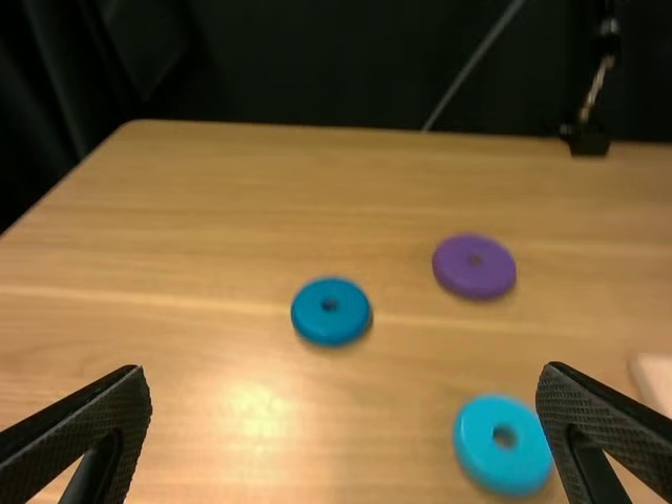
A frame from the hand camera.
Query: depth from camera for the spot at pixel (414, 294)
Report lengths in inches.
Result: ~14.8 inches
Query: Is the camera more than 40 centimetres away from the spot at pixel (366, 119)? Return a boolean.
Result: true
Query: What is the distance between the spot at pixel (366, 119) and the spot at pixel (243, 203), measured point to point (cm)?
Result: ~28.0 centimetres
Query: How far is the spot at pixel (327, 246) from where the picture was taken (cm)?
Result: ~42.6 centimetres
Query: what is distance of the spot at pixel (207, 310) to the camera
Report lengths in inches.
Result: ~14.3 inches
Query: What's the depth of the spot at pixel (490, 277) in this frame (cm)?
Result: ~36.7 centimetres
